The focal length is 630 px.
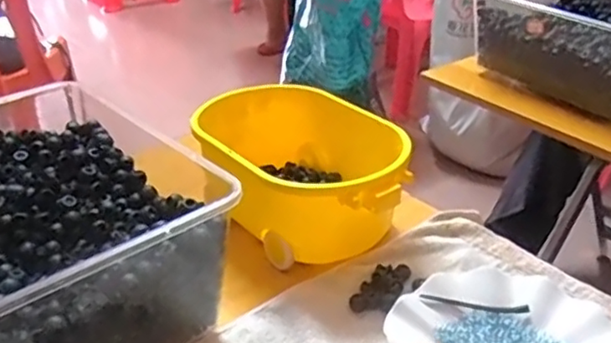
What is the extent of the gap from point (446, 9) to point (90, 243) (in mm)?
1274

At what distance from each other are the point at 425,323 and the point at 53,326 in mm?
287

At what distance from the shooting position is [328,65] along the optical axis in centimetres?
170.6

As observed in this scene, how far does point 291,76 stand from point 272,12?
76.0cm

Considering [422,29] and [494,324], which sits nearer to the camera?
[494,324]

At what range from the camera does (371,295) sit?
0.558 meters

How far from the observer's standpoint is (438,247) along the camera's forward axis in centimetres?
62.5

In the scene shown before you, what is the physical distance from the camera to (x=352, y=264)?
61.7 cm

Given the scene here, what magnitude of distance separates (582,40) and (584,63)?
32 millimetres

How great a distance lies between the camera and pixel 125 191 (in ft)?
1.813

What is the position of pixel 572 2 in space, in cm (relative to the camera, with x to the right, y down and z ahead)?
(45.1, -28.7, 107.2)

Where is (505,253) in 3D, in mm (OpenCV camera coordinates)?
(196, 81, 621)

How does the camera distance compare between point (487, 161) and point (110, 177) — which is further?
point (487, 161)

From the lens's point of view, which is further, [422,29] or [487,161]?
[422,29]

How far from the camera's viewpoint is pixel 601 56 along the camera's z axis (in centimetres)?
89.4

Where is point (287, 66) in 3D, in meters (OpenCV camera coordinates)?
(-0.053, -0.307, 1.852)

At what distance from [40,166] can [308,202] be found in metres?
0.246

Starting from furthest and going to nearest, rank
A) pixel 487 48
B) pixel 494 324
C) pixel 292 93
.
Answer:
pixel 487 48, pixel 292 93, pixel 494 324

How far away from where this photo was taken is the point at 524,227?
1300 mm

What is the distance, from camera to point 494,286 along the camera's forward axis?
1.812ft

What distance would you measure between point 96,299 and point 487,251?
1.240 ft

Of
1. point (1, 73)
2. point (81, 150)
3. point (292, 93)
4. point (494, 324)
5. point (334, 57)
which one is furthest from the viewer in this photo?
point (334, 57)

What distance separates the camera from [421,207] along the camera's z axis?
70.2 centimetres
